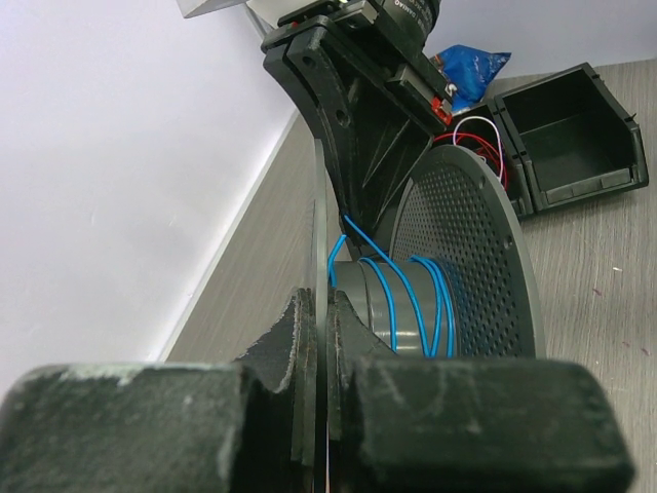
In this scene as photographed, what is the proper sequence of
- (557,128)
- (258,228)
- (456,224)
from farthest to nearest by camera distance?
(258,228), (557,128), (456,224)

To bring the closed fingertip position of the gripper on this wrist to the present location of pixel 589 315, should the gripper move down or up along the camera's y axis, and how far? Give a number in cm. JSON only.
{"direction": "down", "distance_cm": 5.4}

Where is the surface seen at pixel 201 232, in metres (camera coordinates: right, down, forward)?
(-0.241, -0.030, 0.760)

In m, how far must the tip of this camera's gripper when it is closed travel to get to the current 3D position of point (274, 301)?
0.499

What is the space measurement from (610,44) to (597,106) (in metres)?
0.211

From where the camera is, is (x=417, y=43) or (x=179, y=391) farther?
(x=417, y=43)

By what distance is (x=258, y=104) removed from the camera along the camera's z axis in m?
0.851

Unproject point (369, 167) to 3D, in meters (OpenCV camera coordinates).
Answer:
(0.024, -0.048, 0.241)

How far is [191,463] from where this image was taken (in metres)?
0.029

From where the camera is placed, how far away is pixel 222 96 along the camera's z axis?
30.40 inches

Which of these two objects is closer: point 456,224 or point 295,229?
point 456,224

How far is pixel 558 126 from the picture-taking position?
57.8 cm

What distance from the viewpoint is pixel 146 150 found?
654mm

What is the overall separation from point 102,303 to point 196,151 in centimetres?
30.7

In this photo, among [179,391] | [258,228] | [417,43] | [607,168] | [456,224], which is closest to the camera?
[179,391]

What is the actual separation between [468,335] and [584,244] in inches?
15.75

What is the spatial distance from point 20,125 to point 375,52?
521 millimetres

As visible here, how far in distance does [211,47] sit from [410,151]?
64.2cm

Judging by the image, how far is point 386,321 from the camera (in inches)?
6.77

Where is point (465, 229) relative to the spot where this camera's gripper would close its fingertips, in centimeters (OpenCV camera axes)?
(6.1, -2.6, 2.0)

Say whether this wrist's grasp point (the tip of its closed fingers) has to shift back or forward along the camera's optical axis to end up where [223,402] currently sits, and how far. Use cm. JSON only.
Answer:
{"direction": "back", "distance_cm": 11.6}

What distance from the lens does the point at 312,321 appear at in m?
0.110

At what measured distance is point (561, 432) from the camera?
0.031 meters

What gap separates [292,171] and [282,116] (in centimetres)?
18.8

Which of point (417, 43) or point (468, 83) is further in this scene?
point (468, 83)

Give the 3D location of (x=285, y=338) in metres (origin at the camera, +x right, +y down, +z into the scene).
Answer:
(-0.010, 0.021, 0.095)

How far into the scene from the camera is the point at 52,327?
561mm
